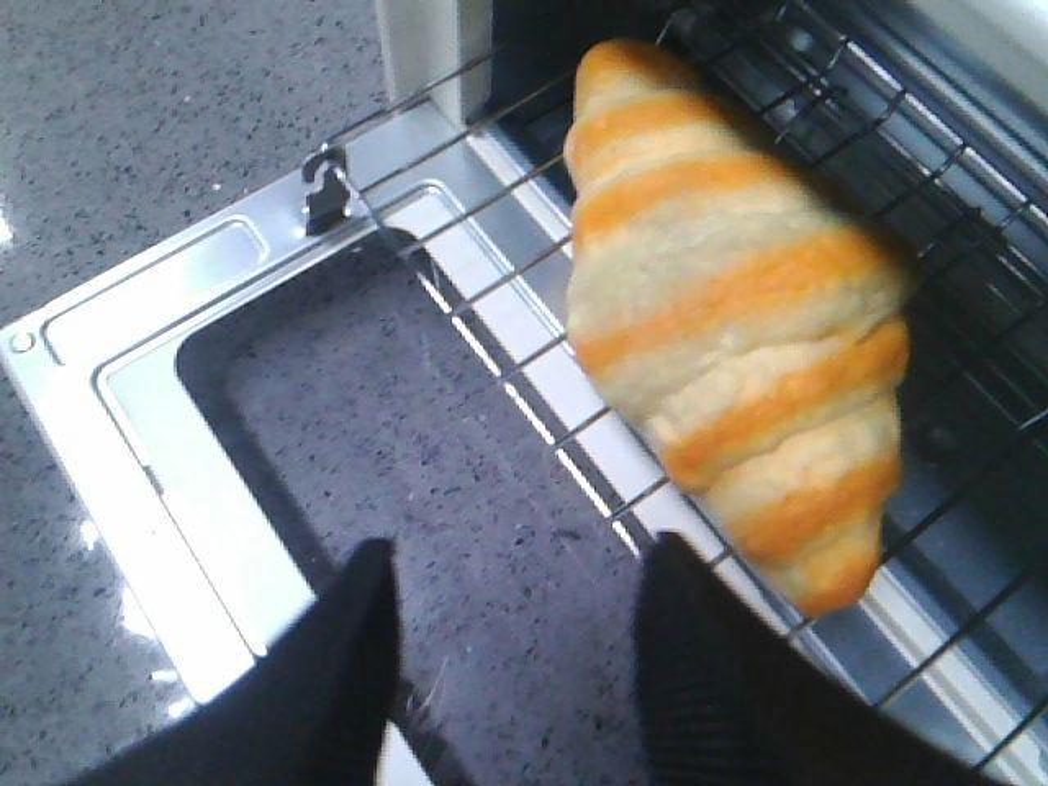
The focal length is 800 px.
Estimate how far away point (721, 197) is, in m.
0.178
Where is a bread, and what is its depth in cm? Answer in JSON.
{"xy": [737, 328], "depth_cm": 16.7}
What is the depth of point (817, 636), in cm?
21.7
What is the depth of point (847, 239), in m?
0.172
